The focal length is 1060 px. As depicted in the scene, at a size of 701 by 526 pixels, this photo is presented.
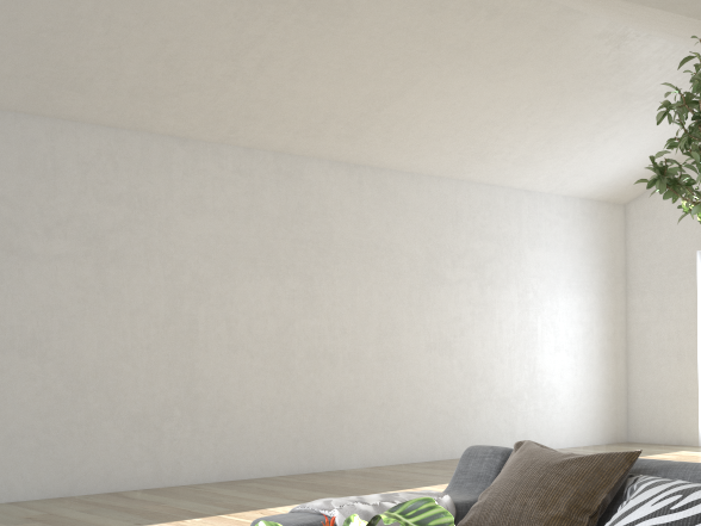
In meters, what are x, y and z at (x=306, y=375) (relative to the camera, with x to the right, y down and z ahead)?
(-0.37, 0.98, 9.30)

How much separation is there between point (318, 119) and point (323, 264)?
4.29 ft

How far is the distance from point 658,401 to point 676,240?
1.83 meters

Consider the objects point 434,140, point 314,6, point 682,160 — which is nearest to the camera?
point 314,6

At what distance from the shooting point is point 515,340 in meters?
10.9

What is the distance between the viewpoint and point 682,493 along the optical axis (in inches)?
98.9

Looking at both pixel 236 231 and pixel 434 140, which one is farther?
pixel 434 140

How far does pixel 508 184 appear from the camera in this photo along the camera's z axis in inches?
430

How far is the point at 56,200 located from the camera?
8113 mm

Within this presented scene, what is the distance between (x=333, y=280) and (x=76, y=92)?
2760 mm

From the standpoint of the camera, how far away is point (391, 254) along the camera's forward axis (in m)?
9.98

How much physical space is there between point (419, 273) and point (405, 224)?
1.58ft

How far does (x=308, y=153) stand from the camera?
9438mm

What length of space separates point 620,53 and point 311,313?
3.48 m

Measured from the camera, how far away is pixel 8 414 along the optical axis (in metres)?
7.76

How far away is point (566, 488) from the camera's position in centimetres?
280

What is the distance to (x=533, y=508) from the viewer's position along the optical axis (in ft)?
9.24

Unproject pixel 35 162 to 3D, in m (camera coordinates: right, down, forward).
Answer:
(-2.25, -0.71, 8.05)

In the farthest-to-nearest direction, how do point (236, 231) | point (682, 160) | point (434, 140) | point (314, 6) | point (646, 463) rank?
point (682, 160) → point (434, 140) → point (236, 231) → point (314, 6) → point (646, 463)

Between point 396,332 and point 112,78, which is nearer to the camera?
point 112,78

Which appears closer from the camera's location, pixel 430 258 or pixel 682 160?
pixel 430 258

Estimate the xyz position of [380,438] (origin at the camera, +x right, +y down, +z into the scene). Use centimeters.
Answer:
(28, 162, 974)

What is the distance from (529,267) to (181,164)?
13.4 feet
